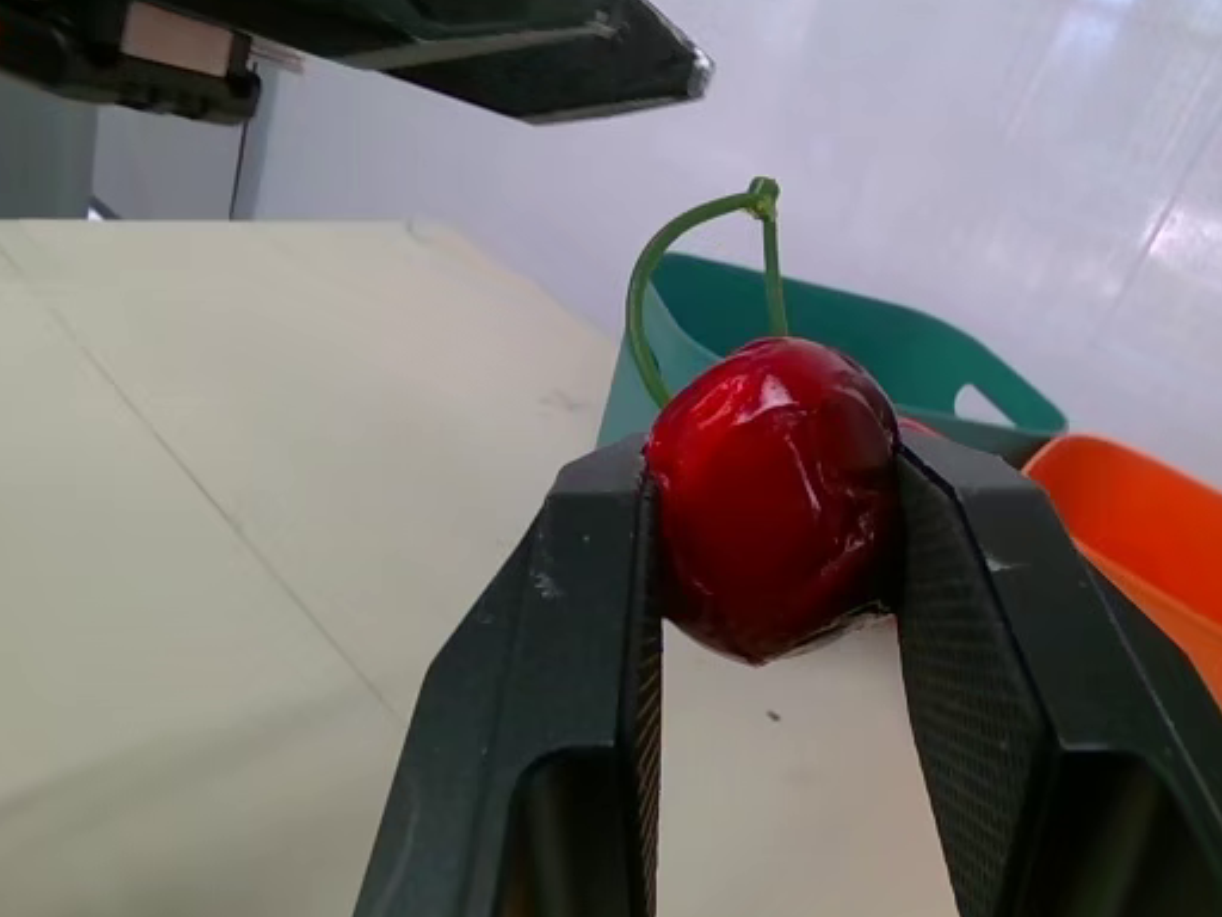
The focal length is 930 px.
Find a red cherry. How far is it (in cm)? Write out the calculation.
Position in the image: (769, 454)
Edge pixels: (758, 342), (796, 647)
Span in the image = √((796 − 758)² + (647 − 342)²) = 307 px
Real span ≈ 2.9 cm
Depth = focal length × real span / span in the image = 930 × 2.9 / 307 = 8.8 cm
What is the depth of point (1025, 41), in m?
0.707
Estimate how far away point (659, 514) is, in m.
0.084
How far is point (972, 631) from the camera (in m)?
0.069
